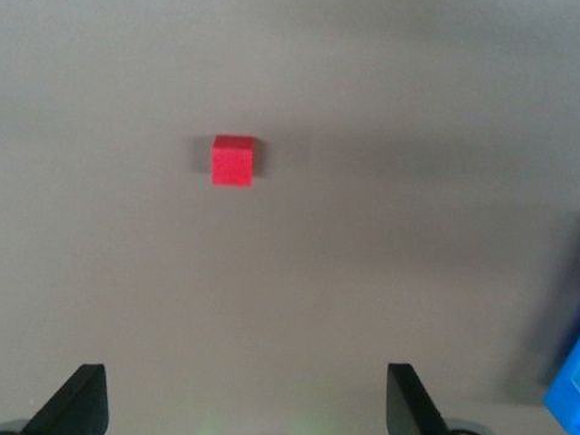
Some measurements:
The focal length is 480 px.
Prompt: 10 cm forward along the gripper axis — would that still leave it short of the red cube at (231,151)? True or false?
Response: true

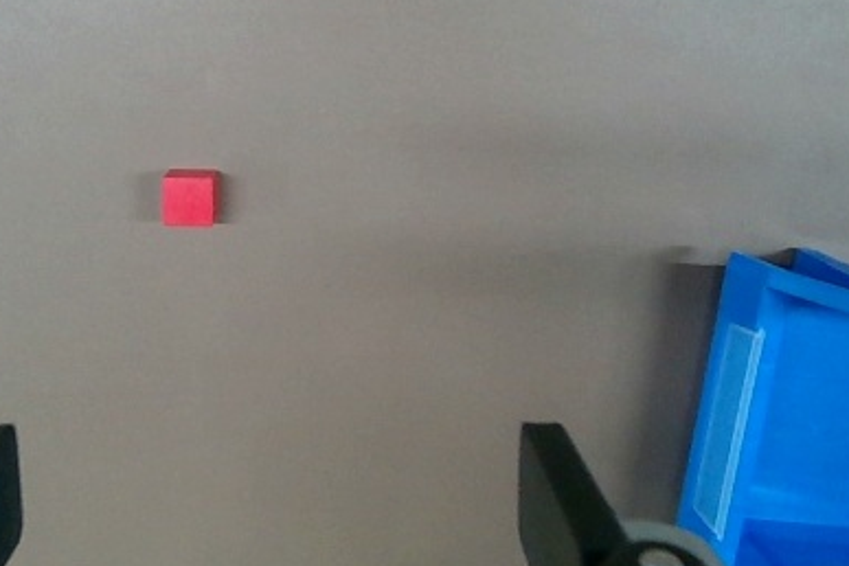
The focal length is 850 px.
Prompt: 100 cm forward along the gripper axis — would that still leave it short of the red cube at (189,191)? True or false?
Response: false

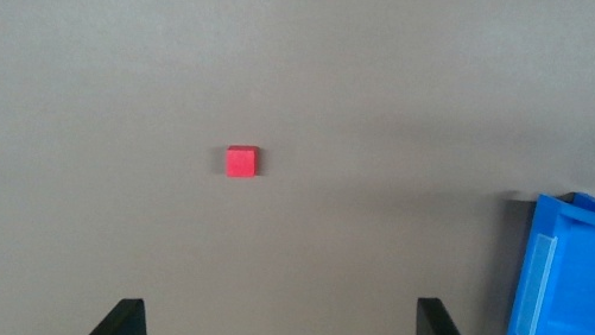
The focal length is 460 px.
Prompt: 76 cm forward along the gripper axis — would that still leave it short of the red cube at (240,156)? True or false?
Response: false

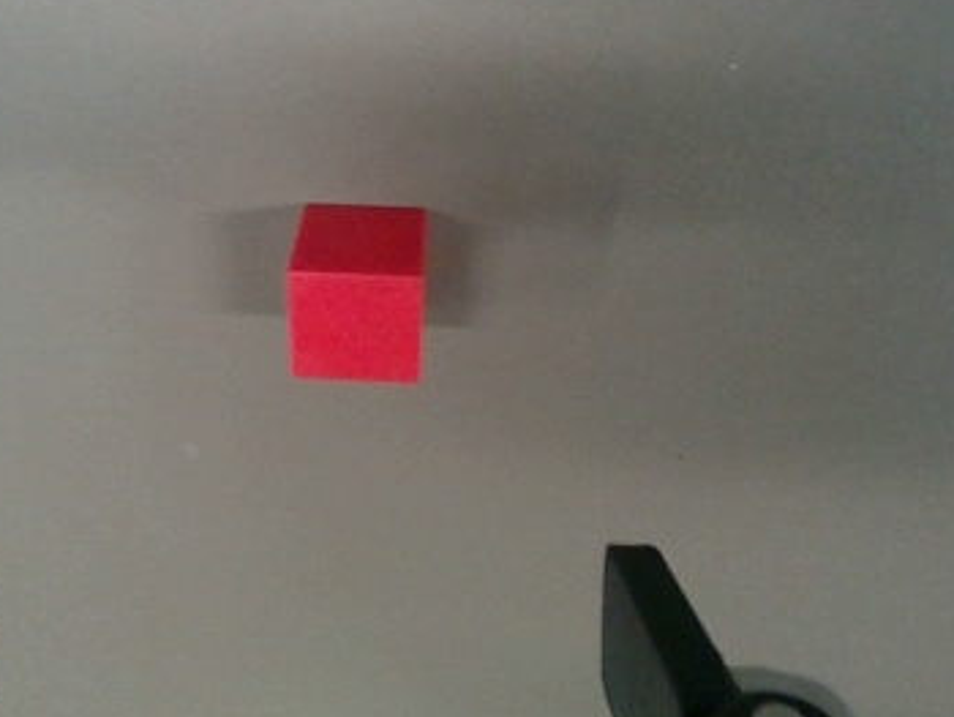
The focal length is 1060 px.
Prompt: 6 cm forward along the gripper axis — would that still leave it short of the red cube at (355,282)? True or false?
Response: true

